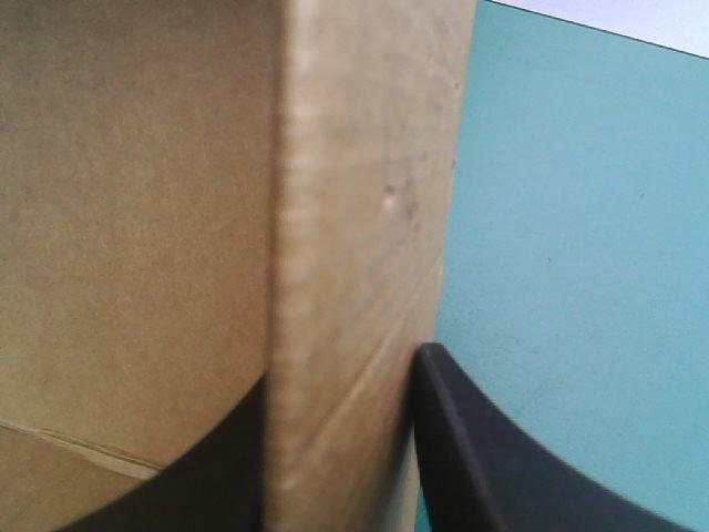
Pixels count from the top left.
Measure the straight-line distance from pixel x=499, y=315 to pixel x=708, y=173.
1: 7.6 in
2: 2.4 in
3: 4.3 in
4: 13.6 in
1: 7.6 in

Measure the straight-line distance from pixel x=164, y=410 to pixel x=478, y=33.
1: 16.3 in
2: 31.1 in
1: 16.3 in

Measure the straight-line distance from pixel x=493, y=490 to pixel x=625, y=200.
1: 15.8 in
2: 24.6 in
1: 15.8 in

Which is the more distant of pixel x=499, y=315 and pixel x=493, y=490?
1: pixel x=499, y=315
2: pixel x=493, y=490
1: pixel x=499, y=315

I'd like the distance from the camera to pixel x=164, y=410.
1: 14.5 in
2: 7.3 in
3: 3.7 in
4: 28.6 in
2: 7.3 in

